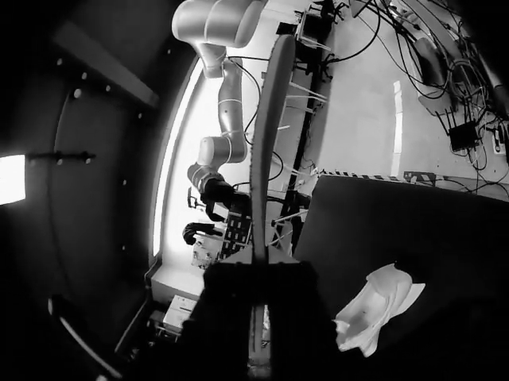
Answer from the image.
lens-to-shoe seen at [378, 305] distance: 16.8 centimeters
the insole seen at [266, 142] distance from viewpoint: 8.1 centimeters
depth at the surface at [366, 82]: 136.4 centimeters
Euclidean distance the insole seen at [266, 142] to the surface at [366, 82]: 216.2 centimeters
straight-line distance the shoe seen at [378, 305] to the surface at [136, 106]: 338.0 centimeters
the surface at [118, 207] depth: 220.9 centimeters
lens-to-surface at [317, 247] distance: 54.7 centimeters
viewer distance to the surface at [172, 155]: 292.0 centimeters
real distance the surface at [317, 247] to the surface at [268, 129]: 56.8 centimeters
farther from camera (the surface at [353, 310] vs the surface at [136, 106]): The surface at [136, 106]
